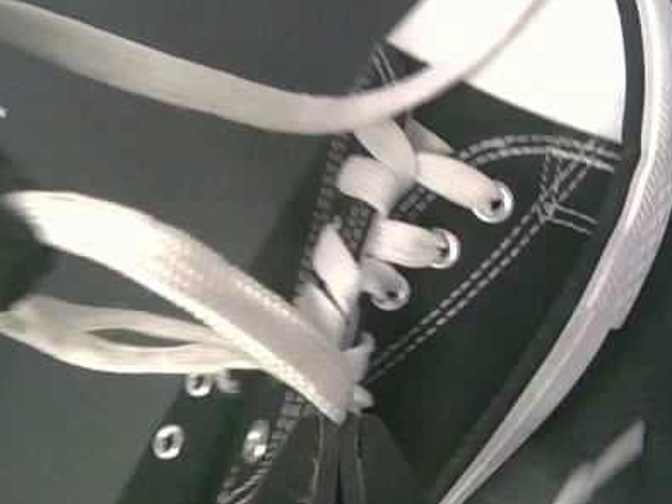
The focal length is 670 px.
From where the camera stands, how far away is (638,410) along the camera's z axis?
158mm

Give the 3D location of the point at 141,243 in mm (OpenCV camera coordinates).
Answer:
(-29, -1, 100)

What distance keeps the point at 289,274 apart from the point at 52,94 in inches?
7.61

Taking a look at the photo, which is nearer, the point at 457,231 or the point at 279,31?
the point at 457,231

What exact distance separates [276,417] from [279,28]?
0.518ft

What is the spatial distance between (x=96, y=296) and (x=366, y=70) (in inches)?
5.38

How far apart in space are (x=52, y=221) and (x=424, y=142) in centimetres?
9.0

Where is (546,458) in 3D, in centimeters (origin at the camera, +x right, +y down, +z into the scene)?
(5.0, 4.9, 16.4)

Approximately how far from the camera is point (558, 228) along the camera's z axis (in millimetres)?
149

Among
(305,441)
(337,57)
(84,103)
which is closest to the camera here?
(305,441)

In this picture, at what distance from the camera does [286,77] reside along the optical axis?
23.9 centimetres

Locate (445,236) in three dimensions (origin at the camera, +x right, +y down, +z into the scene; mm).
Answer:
(26, -4, 157)

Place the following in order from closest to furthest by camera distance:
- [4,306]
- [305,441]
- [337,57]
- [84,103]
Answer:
1. [305,441]
2. [4,306]
3. [337,57]
4. [84,103]

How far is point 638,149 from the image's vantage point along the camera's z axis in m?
0.149

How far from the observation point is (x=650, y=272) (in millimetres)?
166

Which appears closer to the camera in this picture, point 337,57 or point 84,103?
point 337,57

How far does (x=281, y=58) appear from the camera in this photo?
0.244 meters

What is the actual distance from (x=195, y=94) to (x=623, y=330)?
11.5 cm

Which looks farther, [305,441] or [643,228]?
[643,228]

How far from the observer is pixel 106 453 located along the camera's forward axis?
0.223 meters

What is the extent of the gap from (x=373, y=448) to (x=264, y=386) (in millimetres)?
80

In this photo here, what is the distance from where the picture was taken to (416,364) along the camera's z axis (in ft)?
0.519

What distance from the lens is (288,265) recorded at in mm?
174
